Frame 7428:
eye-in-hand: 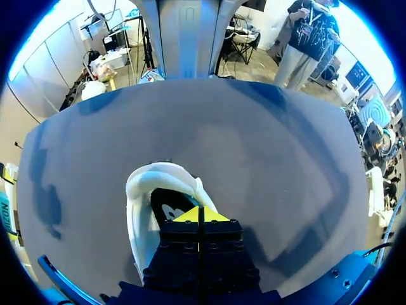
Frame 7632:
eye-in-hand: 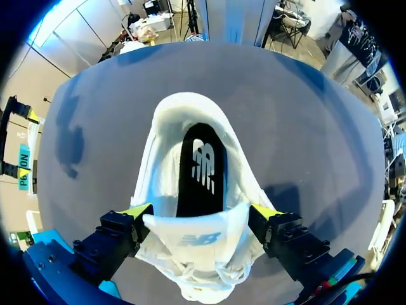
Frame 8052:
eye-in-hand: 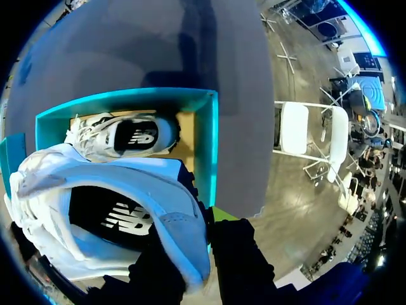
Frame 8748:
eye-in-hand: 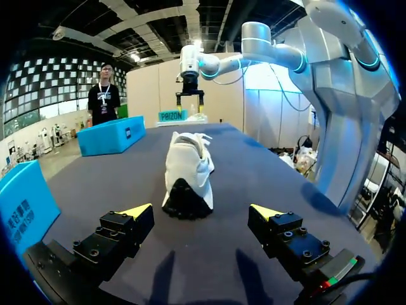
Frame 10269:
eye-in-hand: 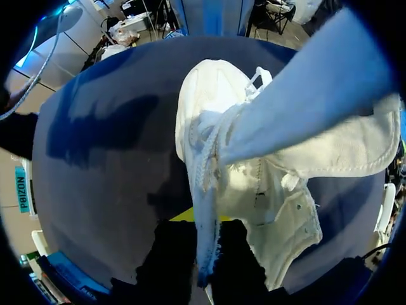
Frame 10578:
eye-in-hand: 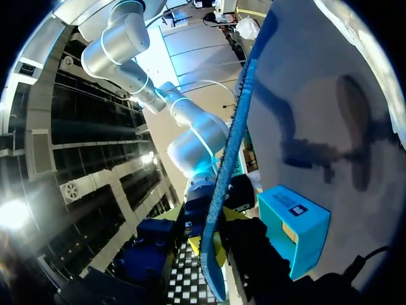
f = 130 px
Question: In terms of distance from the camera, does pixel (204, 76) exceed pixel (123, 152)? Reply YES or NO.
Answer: NO

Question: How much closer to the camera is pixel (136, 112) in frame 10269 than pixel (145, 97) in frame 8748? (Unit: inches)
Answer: 85.6

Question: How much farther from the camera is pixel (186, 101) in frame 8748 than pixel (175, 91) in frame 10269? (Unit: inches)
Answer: 82.1

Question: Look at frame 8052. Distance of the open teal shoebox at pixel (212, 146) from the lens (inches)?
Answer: 7.2

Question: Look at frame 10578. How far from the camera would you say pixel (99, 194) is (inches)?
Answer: 140.3

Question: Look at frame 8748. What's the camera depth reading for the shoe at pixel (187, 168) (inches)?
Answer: 7.7

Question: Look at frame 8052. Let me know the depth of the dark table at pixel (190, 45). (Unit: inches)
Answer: 10.4

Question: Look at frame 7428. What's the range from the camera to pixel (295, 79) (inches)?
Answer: 40.7

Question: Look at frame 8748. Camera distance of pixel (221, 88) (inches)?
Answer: 80.8

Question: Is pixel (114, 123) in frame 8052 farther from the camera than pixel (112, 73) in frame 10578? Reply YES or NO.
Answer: NO

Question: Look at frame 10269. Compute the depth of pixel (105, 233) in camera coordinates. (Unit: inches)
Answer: 6.7

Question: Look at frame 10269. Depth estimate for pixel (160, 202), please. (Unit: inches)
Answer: 6.6

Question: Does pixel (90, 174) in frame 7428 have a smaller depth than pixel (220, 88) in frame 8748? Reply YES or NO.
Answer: YES

